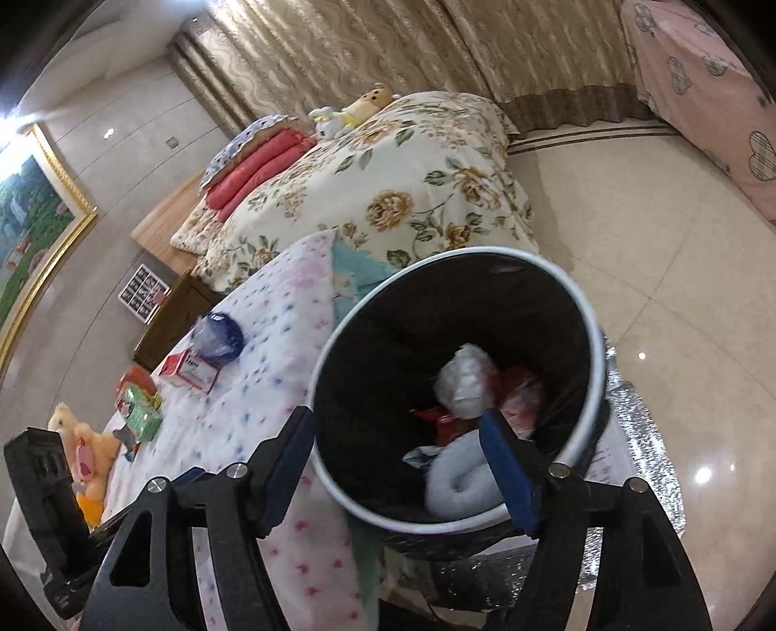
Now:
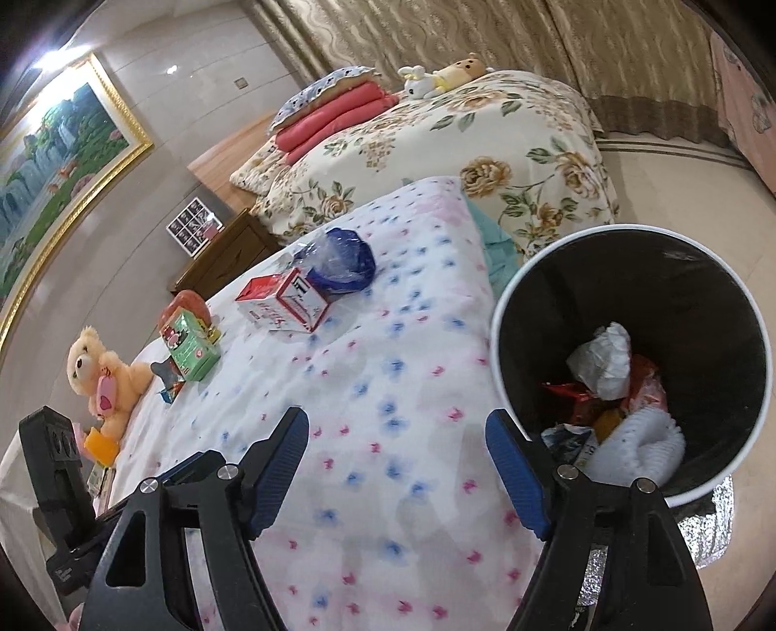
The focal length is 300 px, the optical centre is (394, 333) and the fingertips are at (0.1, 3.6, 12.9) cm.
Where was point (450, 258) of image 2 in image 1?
[288, 324]
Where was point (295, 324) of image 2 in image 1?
[198, 390]
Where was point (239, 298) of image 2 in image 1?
[161, 373]
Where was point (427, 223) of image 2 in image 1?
[282, 291]
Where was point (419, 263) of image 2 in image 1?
[268, 331]
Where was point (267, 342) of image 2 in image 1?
[187, 404]
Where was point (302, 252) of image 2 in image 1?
[194, 333]
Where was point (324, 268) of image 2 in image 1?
[204, 347]
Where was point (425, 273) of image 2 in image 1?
[270, 340]
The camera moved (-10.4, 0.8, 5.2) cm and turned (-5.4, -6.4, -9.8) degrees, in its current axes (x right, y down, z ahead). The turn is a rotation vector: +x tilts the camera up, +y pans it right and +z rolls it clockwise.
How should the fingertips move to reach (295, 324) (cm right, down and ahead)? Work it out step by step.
In image 1: (198, 390)
Lens distortion: too large to triangulate
Depth ~ 24.3 cm
Right of the camera ~ -8.4 cm
Down from the camera ~ -0.7 cm
From the fingertips = (right, down, depth) - fingertips = (-8.4, -0.7, 24.3) - (0.1, 3.6, 12.9) = (-8.5, -4.3, 11.4) cm
Would the fingertips close on that exact spot? no
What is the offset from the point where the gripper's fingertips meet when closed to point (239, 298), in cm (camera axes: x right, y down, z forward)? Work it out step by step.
In image 1: (161, 373)
Lens distortion: too large to triangulate
Depth ~ 26.0 cm
Right of the camera ~ -14.9 cm
Down from the camera ~ -3.3 cm
From the fingertips = (right, down, depth) - fingertips = (-14.9, -3.3, 26.0) - (0.1, 3.6, 12.9) = (-15.0, -6.9, 13.1) cm
Would the fingertips close on that exact spot? no
